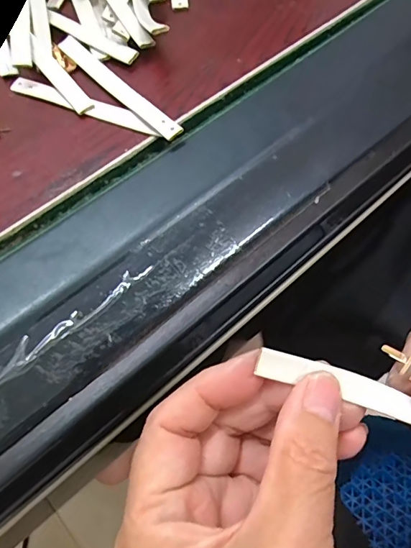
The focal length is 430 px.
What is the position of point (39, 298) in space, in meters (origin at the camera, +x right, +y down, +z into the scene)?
(-0.071, 0.011, 0.182)

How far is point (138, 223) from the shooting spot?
197 mm

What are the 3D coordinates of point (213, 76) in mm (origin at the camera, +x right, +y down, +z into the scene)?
(5, -108, 235)

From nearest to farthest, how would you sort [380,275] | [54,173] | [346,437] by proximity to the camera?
1. [346,437]
2. [54,173]
3. [380,275]

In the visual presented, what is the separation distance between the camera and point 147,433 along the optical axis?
15.5 cm

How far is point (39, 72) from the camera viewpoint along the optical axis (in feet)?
0.762

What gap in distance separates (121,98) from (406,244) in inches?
8.78

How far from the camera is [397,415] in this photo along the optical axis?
153mm

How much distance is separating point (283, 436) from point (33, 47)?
233 millimetres

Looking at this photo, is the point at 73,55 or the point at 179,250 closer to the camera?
the point at 179,250

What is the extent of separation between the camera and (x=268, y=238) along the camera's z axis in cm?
20.6

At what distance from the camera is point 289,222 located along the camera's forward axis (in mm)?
209

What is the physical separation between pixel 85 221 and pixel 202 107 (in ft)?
0.290

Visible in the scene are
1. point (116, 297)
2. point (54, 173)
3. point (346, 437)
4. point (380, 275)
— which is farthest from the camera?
point (380, 275)

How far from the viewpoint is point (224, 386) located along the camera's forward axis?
15.6 centimetres

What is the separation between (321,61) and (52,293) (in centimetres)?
19.4

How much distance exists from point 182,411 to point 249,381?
1.04 inches

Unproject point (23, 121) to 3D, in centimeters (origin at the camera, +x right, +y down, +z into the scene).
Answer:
(-9.5, -7.9, 22.3)

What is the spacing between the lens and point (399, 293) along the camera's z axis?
0.315m

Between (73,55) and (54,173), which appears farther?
(73,55)

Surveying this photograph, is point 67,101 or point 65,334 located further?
point 67,101

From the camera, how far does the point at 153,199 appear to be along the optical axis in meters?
0.202
